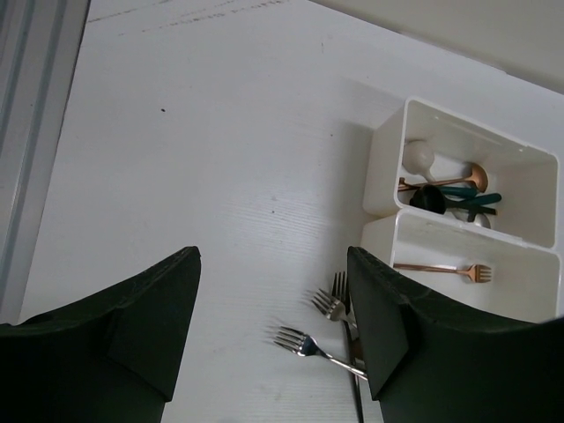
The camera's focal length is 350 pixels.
1. Compare the depth of the spot at (x=330, y=246) and the spot at (x=162, y=266). Which is farther?
The spot at (x=330, y=246)
2. I'd like the distance from the camera to the spot at (x=134, y=332). Roughly is fine. Spell it out.
Eighty-six millimetres
3. In terms of distance from the camera, by what margin does the spot at (x=85, y=149) exceed the spot at (x=374, y=328)? Roughly is fine. Spell it out.
Two hundred seventy-three millimetres
4. Work out how far the spot at (x=499, y=388) is from the camera's viewpoint. Roughly is fine. Spell it out.
Forty-eight millimetres
5. Work out how far the spot at (x=34, y=352) is from the camera's viewpoint. Roughly is fine. Spell it out.
Fifty-two millimetres
